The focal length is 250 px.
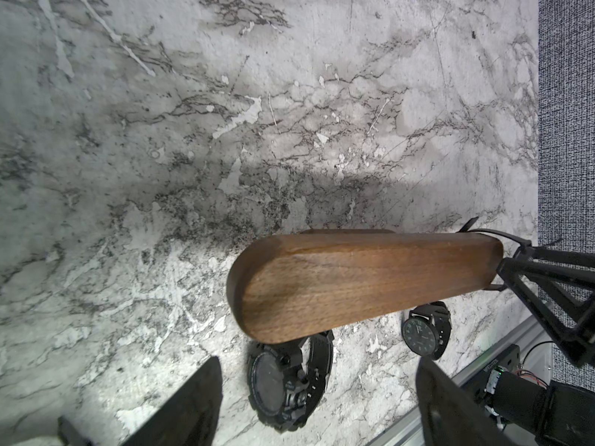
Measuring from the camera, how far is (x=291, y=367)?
0.16m

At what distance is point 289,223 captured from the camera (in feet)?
0.68

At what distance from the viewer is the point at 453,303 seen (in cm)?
33.0

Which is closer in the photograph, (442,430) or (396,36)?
(442,430)

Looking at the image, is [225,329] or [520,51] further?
[520,51]

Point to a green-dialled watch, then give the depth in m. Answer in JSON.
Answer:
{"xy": [427, 334], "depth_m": 0.255}

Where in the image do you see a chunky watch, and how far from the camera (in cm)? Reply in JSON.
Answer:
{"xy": [290, 385], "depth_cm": 15.5}

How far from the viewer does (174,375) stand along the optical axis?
16.9 cm

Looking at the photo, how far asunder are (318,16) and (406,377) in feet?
1.19

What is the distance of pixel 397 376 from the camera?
27.7 cm

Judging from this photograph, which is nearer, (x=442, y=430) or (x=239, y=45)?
(x=442, y=430)

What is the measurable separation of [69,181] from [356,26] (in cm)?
25.3

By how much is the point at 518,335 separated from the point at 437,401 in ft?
1.79

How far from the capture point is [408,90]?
27.4 centimetres

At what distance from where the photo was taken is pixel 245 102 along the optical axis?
0.19m

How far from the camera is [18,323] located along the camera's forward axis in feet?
0.45

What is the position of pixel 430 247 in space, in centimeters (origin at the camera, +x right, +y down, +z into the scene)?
(9.1, 1.6, 16.4)

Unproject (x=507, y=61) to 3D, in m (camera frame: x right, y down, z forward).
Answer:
(0.340, -0.245, 0.386)

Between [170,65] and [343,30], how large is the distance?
0.509ft
